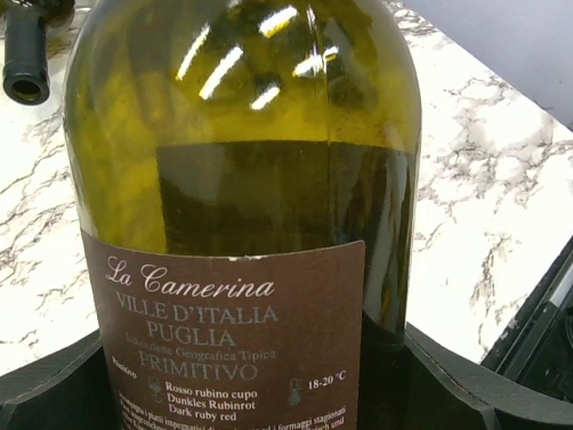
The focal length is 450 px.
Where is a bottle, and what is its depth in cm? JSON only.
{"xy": [242, 120], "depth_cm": 6.7}
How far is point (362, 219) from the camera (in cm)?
7.7
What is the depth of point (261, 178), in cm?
6.9
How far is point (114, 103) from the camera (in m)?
0.070
